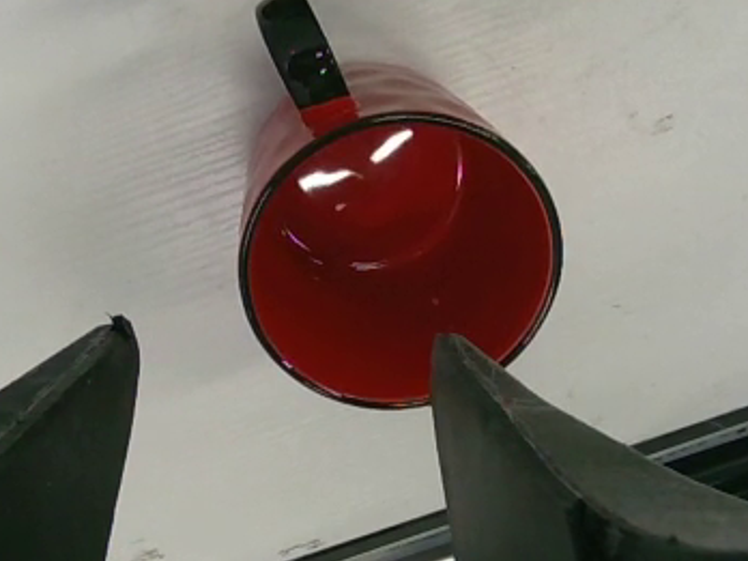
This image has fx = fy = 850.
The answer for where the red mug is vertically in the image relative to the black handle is down.
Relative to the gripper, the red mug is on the right.
